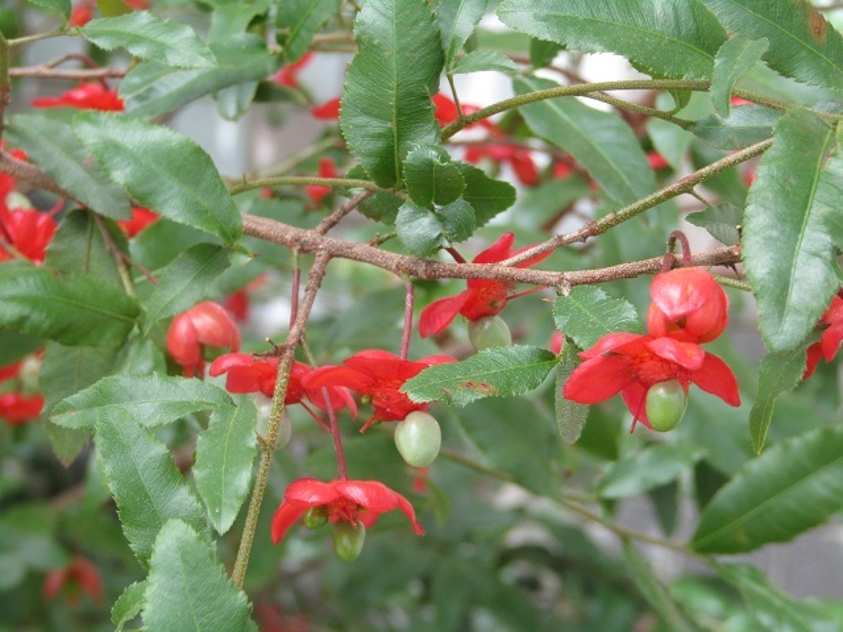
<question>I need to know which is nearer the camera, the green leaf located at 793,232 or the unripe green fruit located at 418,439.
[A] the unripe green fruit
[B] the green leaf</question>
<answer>[B]</answer>
